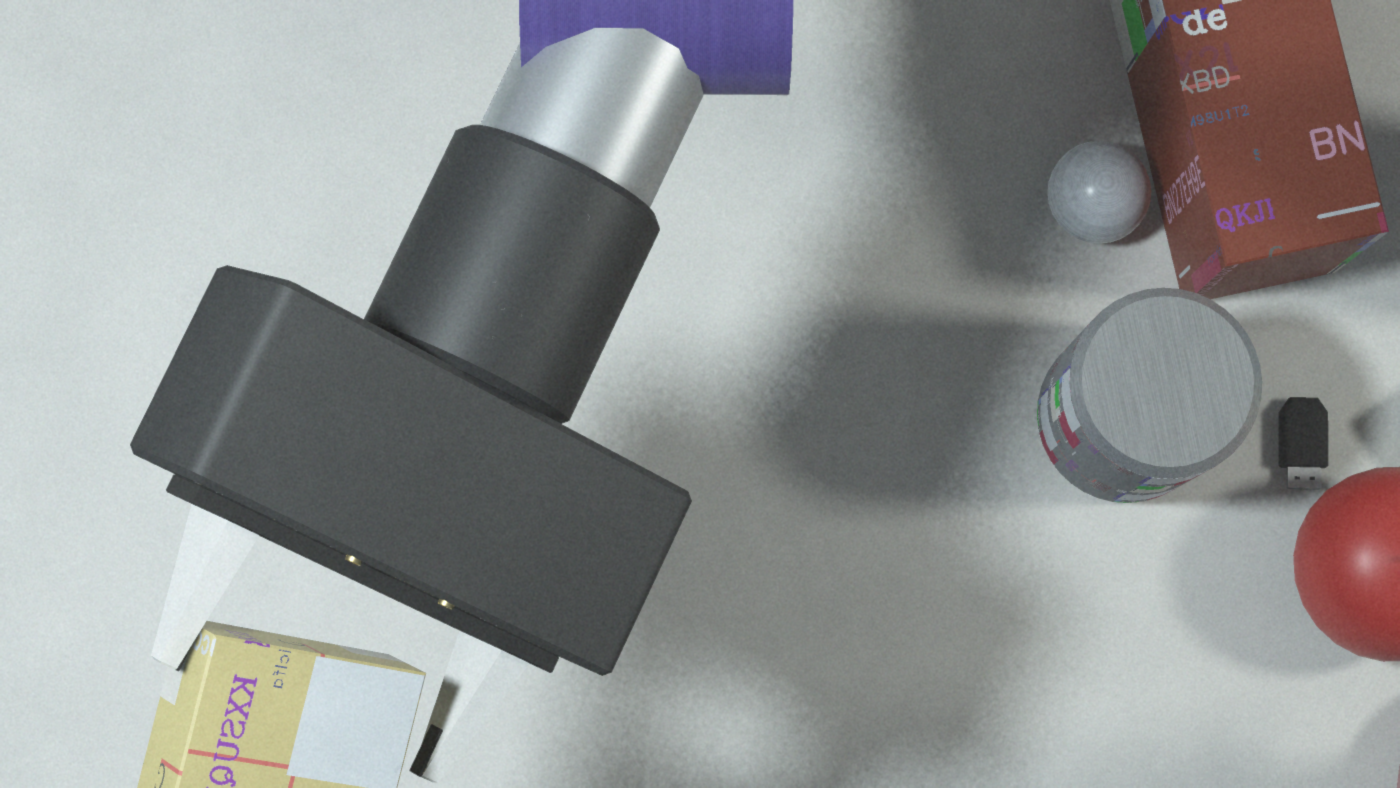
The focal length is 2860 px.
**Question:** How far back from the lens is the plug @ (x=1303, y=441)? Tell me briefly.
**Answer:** Estimated at 119.2cm.

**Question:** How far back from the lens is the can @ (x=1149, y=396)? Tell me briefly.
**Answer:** Estimated at 109.3cm.

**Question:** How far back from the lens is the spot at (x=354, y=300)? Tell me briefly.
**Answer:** Estimated at 120.7cm.

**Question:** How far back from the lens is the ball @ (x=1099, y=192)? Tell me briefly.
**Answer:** Estimated at 117.2cm.

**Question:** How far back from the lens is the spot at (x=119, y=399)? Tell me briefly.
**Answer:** Estimated at 120.1cm.

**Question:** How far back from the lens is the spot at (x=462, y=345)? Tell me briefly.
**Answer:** Estimated at 84.6cm.

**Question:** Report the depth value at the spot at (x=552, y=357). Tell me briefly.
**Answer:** Around 85.5cm.

